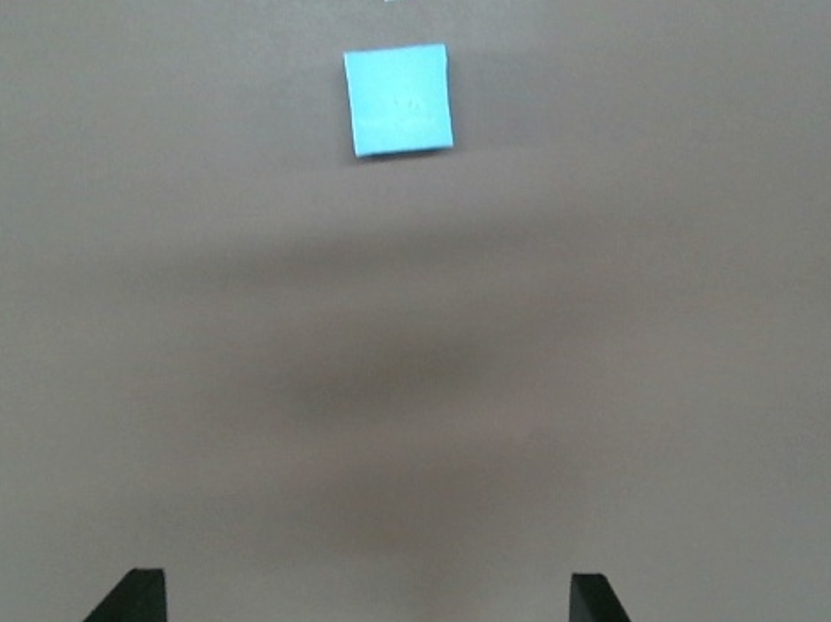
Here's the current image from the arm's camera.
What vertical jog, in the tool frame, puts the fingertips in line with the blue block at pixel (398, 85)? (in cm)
up by 19.7 centimetres
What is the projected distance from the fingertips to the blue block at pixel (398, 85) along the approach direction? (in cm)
31.2 centimetres
